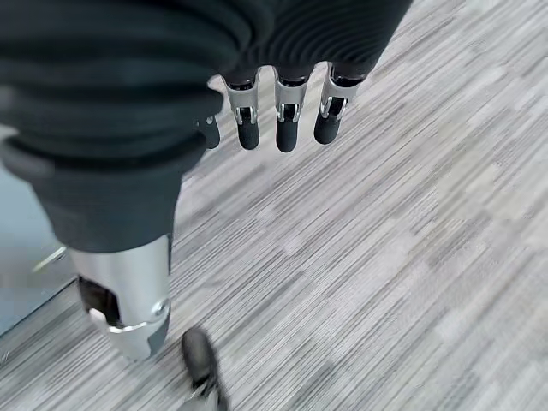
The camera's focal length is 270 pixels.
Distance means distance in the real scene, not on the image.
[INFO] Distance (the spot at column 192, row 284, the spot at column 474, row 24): 1495 millimetres
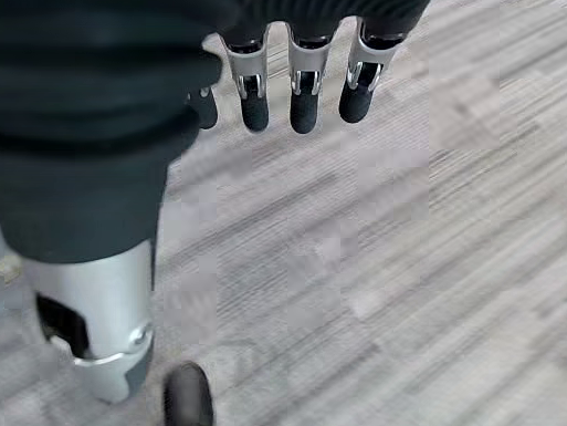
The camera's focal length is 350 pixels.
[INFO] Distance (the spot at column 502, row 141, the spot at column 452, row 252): 285 millimetres
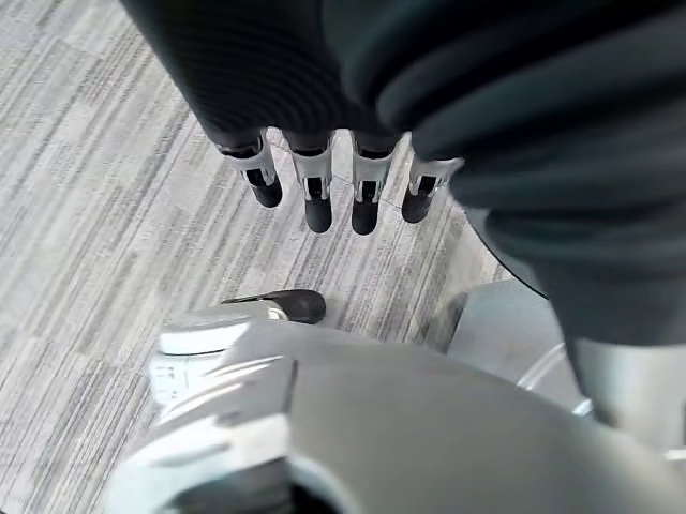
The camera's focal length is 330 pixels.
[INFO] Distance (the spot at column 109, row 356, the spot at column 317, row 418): 548 millimetres
